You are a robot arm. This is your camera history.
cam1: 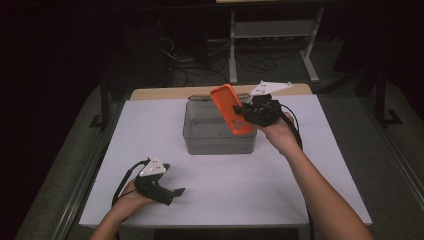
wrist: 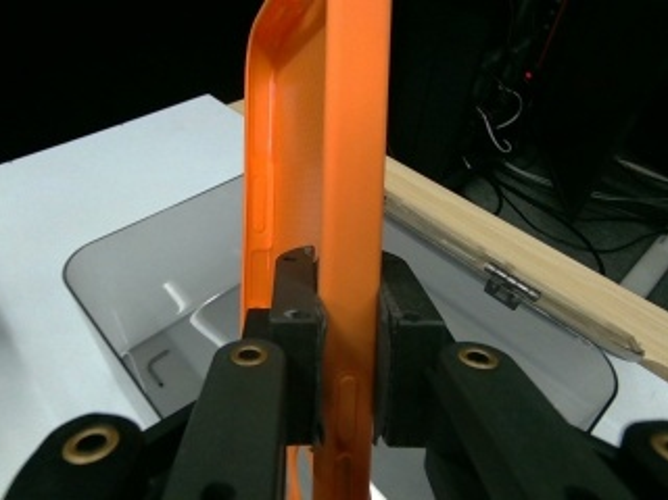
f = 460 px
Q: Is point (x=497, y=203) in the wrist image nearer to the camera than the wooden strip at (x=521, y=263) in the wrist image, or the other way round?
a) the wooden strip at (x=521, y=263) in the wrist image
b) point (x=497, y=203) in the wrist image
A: a
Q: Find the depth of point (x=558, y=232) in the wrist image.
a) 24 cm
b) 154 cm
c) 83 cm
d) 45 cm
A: b
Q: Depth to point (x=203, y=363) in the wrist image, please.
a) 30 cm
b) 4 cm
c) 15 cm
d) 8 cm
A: a
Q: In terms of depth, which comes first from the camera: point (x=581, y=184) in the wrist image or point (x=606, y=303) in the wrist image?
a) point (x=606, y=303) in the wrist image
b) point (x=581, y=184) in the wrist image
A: a
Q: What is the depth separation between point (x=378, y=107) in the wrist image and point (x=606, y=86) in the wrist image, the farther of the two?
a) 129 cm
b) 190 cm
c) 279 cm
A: a
